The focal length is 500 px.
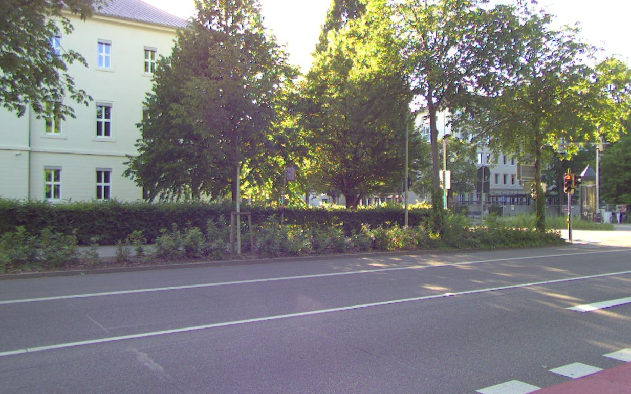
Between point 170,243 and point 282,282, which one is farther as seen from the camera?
point 170,243

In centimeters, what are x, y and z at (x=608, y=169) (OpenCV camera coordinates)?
(3198, -288, 5878)

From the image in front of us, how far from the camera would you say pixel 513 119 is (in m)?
23.7

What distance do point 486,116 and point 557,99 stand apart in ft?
9.36

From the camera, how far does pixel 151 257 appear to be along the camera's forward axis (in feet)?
41.7

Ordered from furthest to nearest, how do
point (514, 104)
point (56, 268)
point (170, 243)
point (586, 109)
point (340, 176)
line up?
1. point (340, 176)
2. point (514, 104)
3. point (586, 109)
4. point (170, 243)
5. point (56, 268)

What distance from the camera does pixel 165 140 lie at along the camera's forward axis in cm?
2176

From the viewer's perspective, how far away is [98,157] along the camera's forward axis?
103 ft

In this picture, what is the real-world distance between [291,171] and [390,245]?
9847mm

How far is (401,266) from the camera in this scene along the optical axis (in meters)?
12.1

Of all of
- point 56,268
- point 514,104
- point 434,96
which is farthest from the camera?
point 514,104

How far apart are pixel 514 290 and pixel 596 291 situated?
1.41m

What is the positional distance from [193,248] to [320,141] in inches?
590

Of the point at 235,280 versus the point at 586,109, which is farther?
the point at 586,109

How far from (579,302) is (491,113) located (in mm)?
16636

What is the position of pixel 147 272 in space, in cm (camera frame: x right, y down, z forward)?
(-371, 160, 1079)

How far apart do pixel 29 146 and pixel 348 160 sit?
19.1 meters

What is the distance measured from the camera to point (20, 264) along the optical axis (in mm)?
10919

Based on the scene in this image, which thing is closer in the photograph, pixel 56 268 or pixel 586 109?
pixel 56 268

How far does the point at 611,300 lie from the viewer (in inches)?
318

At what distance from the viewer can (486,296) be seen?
8172 mm

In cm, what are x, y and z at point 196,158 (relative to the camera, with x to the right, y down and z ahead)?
(-518, -160, 2149)

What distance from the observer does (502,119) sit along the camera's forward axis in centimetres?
2216
